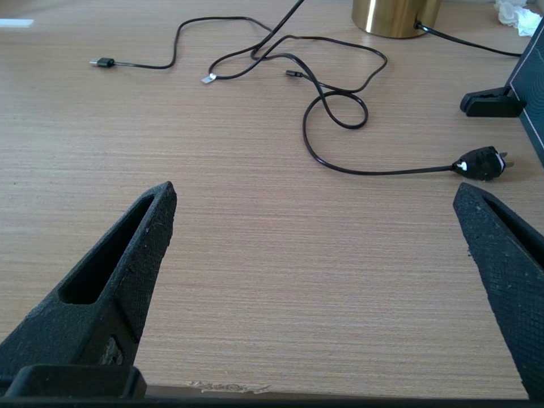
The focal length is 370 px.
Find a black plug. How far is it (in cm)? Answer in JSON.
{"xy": [480, 165], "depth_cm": 33.6}
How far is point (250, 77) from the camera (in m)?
0.439
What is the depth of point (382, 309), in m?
0.272
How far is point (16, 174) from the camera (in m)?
0.351
